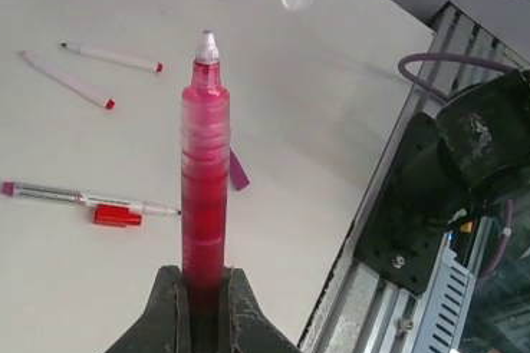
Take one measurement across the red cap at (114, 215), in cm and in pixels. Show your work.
Real span ≈ 3.4 cm
Edge pixels: (95, 213), (141, 218)
Span in the image = √((141 - 95)² + (218 - 213)²) = 46 px
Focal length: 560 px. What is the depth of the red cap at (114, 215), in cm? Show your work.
Distance = focal length · real span / span in the image = 560 · 3.4 / 46 = 41.4 cm
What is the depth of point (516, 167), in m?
0.41
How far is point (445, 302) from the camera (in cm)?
49.4
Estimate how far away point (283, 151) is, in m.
0.51
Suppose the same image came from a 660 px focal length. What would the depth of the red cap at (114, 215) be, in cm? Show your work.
Distance = focal length · real span / span in the image = 660 · 3.4 / 46 = 48.8 cm
